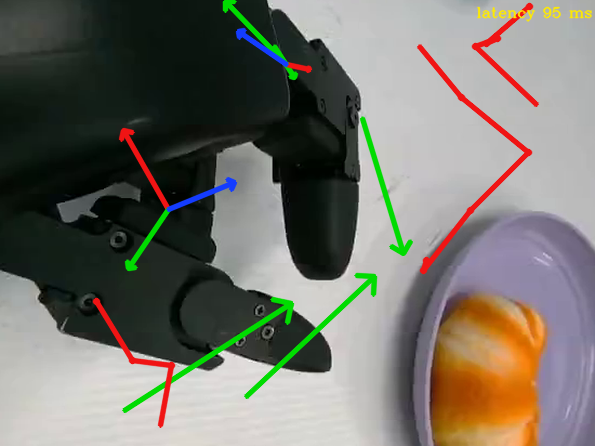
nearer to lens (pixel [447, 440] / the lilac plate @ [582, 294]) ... Pixel [447, 440]
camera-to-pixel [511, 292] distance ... 11.0 inches
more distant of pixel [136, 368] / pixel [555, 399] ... Pixel [555, 399]
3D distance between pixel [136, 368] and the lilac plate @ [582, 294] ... 11.8 inches
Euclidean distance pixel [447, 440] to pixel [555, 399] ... 5.3 inches
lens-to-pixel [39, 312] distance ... 6.3 inches
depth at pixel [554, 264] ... 11.7 inches
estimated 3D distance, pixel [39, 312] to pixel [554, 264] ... 12.2 inches
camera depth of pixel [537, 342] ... 9.3 inches
